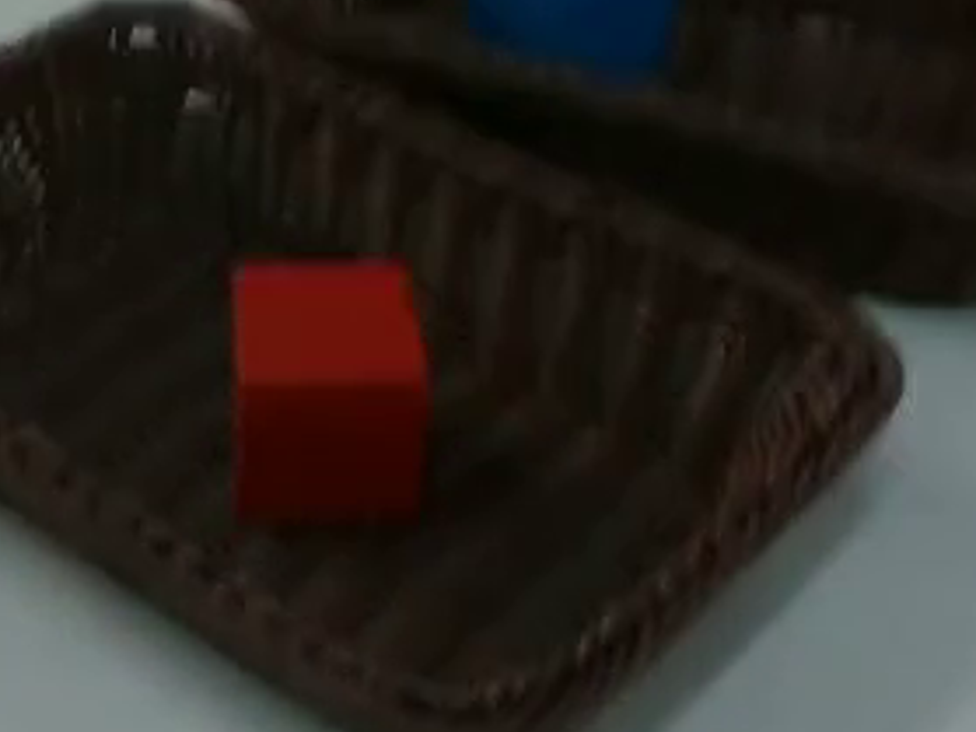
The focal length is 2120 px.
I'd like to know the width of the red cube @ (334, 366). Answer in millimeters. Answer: Approx. 49 millimeters
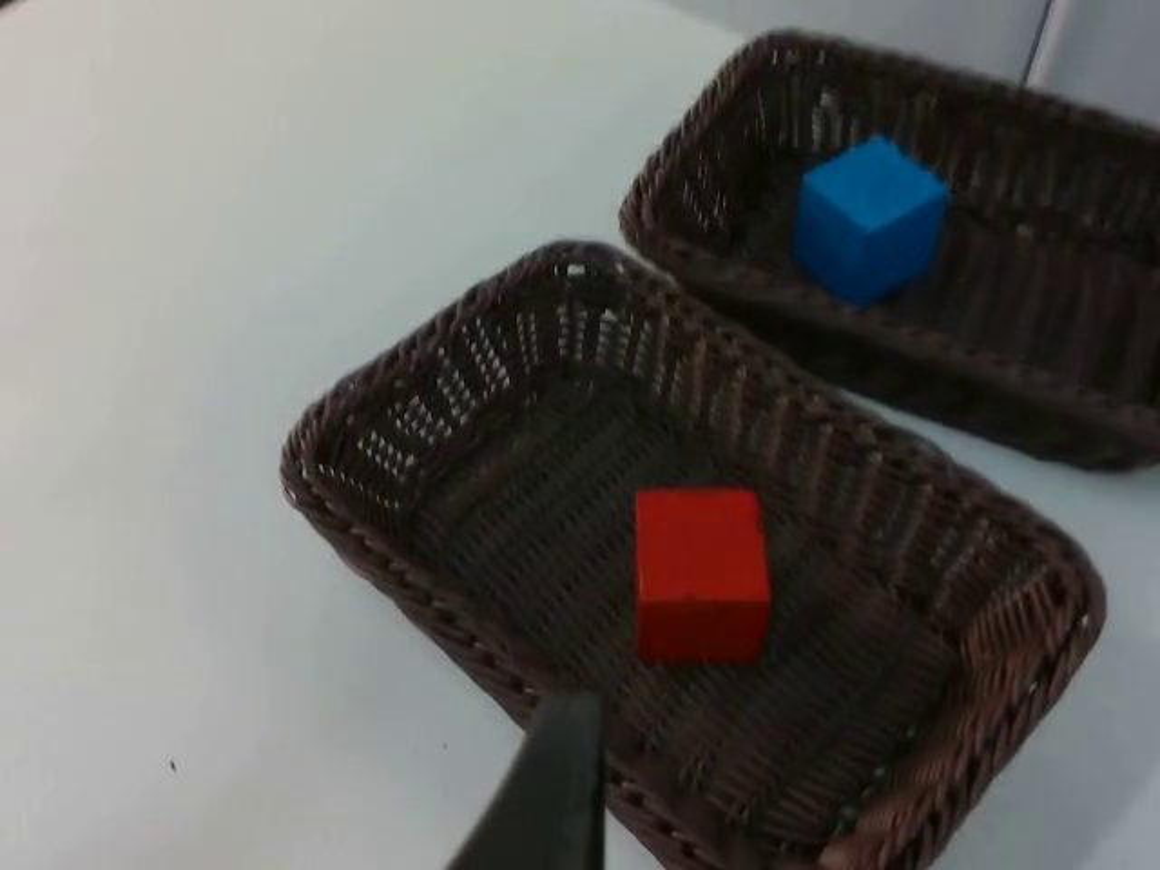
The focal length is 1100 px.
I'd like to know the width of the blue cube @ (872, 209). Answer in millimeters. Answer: Approx. 78 millimeters
